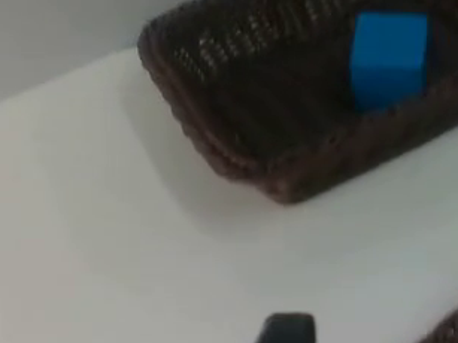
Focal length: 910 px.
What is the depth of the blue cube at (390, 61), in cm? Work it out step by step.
True size ≈ 4.9 cm
Endpoints: (351, 61), (424, 61)
Size in pixels = 424 − 351 = 73 px
Distance = focal length × true size / size in pixels = 910 × 4.9 / 73 = 61.1 cm
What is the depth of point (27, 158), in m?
0.682
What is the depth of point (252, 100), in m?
0.675
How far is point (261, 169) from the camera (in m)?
0.552
